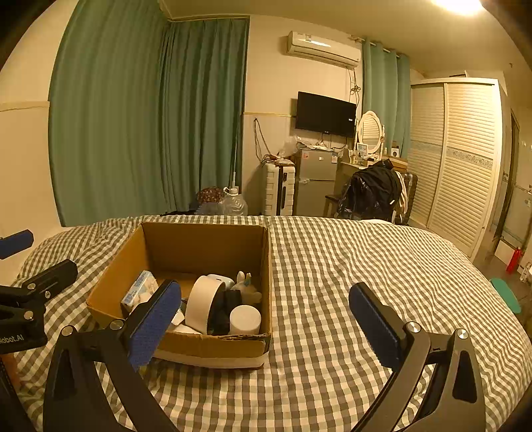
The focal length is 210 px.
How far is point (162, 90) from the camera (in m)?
1.646
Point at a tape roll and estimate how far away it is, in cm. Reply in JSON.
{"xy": [203, 291], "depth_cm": 22.5}
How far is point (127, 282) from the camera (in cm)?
24.8
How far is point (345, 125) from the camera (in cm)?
203.7
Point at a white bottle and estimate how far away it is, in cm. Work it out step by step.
Position in the image: (233, 204)
Opposite edges: (221, 201), (245, 201)
Apparent span = 245 - 221 = 24 px
Physical span ≈ 19.5 cm
Depth = focal length × physical span / apparent span = 210 × 19.5 / 24 = 170.6 cm
